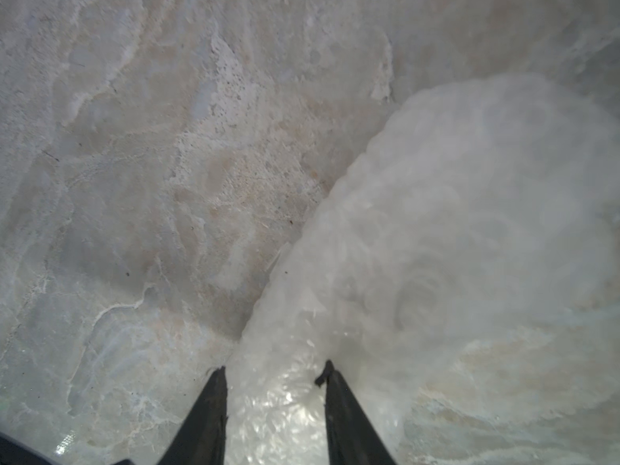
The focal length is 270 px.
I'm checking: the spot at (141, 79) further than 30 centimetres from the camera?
no

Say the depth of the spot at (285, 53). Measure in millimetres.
approx. 130 millimetres

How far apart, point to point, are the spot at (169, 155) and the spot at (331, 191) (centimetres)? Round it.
approx. 10 centimetres

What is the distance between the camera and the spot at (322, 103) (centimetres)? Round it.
approx. 13 centimetres

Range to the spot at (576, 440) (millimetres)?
approx. 166 millimetres

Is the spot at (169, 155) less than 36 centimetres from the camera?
yes

